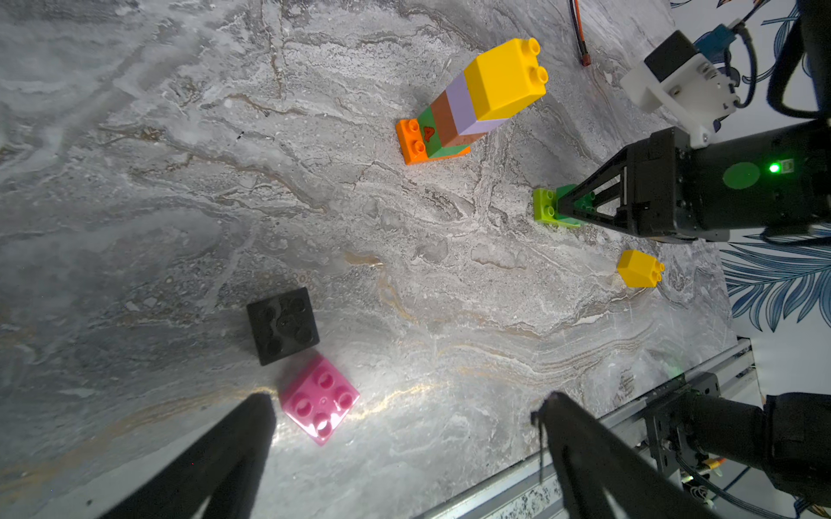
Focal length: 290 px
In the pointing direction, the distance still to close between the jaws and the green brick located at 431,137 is 0.17 m.
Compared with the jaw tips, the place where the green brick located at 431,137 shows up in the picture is higher.
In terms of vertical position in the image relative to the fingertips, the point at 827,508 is further down.
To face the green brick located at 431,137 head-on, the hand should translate 0.02 m right and 0.06 m up.
